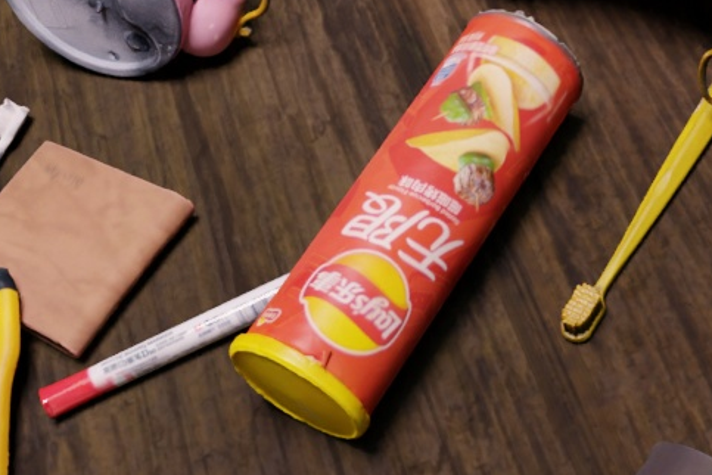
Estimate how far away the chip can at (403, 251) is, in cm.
64.8
